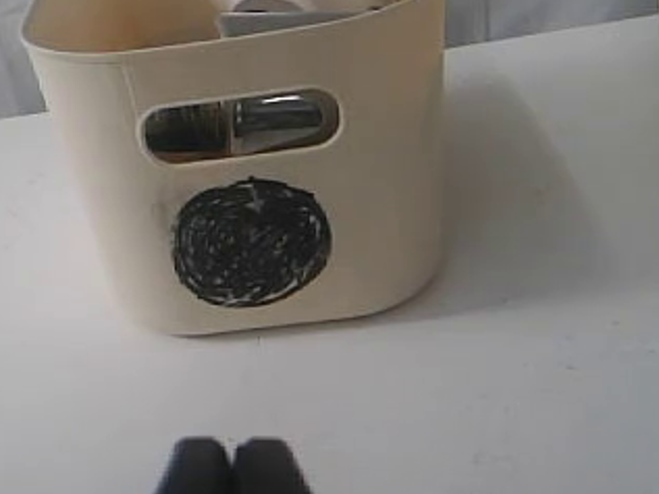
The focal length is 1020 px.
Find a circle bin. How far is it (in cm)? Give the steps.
Location: (300, 233)
Opposite edges: (62, 140), (440, 81)
Size in pixels = sqrt((440 - 62)^2 + (140 - 81)^2) = 383 px
Actual size ≈ 15.4 cm
Depth = focal length * actual size / size in pixels = 1020 * 15.4 / 383 = 41.0 cm
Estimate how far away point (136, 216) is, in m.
0.421
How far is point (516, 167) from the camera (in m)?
0.554
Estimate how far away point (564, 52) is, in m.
0.678
